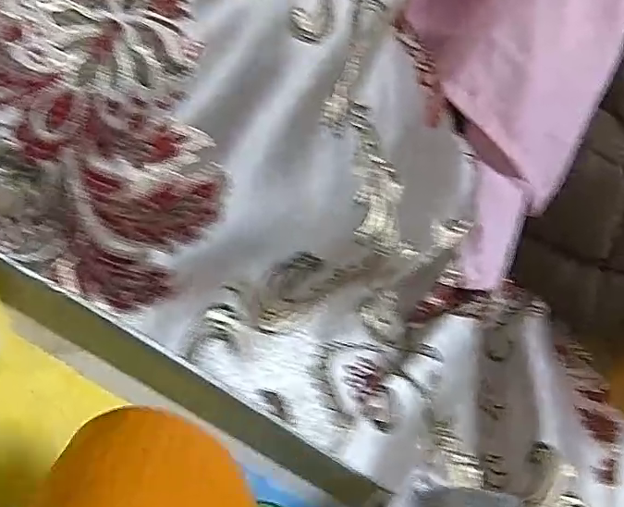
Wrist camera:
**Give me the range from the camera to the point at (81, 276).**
About 25.7cm

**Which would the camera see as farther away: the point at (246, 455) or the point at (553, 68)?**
The point at (553, 68)

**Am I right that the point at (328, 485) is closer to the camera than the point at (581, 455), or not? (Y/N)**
Y

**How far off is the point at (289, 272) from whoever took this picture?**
About 30.8cm

